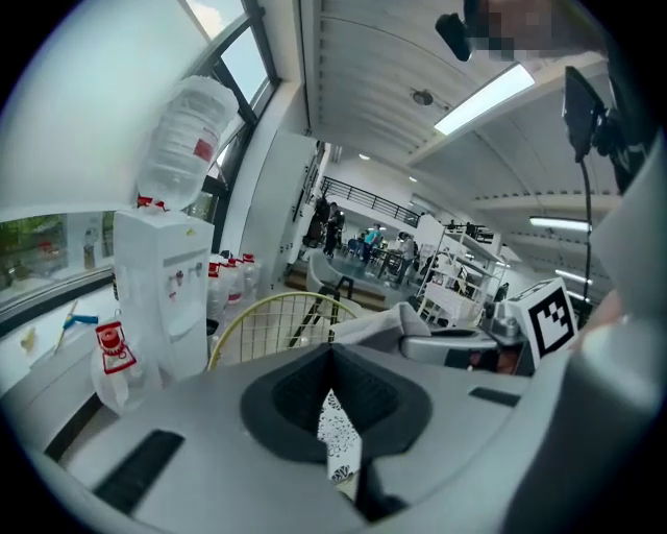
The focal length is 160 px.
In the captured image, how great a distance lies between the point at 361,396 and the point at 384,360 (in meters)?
0.025

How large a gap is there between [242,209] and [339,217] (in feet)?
9.602

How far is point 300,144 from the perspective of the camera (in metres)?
1.326

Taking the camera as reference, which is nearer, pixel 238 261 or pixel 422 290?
pixel 238 261

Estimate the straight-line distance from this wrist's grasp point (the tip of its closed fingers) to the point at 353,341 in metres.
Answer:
0.058

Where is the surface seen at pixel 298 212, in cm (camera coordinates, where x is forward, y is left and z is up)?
(184.2, 40.2, 69.0)

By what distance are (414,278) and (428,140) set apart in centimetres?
344.3

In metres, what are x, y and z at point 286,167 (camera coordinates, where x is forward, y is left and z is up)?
(1.375, 0.451, 1.007)

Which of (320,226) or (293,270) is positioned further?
(320,226)

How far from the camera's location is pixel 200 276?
557mm

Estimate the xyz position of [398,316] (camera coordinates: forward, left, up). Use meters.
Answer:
(0.168, -0.077, -0.055)

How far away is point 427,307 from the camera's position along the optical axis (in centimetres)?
296.4

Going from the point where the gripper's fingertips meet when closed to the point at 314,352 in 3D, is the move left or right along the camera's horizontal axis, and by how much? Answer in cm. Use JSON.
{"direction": "left", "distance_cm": 1.9}

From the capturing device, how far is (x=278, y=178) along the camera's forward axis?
1.397m

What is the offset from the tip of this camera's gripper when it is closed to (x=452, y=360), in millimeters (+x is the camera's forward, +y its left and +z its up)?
(9, -111, -37)

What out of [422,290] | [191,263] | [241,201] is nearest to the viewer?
[191,263]

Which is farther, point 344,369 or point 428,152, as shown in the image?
point 428,152

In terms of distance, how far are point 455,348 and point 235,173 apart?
193.8cm

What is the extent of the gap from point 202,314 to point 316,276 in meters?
0.744

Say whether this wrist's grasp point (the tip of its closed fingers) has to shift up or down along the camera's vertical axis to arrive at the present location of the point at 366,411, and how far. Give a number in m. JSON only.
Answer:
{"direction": "down", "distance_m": 0.026}

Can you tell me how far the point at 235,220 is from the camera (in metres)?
1.444

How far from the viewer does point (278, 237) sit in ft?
5.025

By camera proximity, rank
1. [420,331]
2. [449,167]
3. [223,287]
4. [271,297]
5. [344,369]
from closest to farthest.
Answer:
1. [344,369]
2. [420,331]
3. [271,297]
4. [223,287]
5. [449,167]

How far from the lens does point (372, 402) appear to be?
66 mm

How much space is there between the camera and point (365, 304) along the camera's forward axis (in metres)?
2.531

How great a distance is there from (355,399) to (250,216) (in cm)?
172.6

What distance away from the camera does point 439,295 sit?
2272 mm
